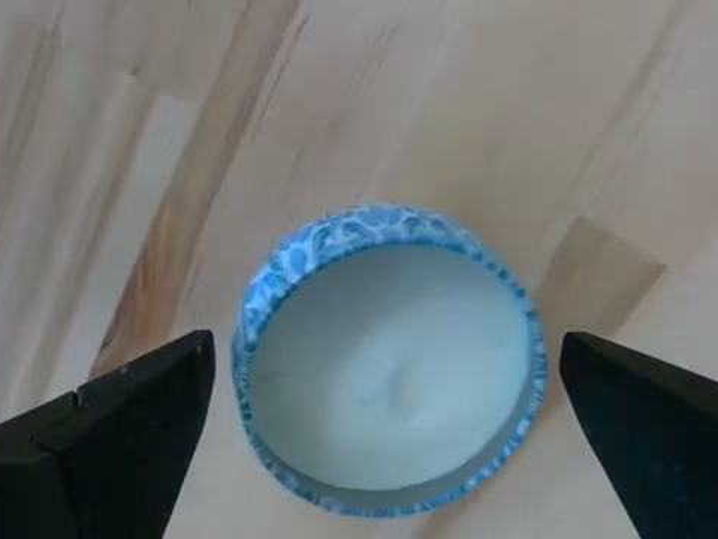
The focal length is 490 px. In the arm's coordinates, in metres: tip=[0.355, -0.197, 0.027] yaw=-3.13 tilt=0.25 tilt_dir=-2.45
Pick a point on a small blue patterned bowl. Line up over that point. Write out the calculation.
Small blue patterned bowl: pixel (388, 367)
Spot straight below the gripper: (387, 358)
Error right in the picture ≈ -0.001 m
Error up in the picture ≈ 0.000 m
Picture right, in the arm's axes = (cos(yaw), sin(yaw)) = (cos(-3.13), sin(-3.13)) = (-1.000, -0.012)
Picture up, in the arm's axes = (-sin(yaw), cos(yaw)) = (0.012, -1.000)
Move = error right · picture right + error up · picture up = -0.001 · (-1.000, -0.012) + 0.000 · (0.012, -1.000) = (0.001, 0.000) m
Goal = tip + move = (0.355, -0.197) + (0.001, 0.000) = (0.356, -0.197) m
Distance to move = √(0.001² + 0.000²) = 0.001 m
Already lined up (within 0.02 m)? 0.001 < 0.02, so yes
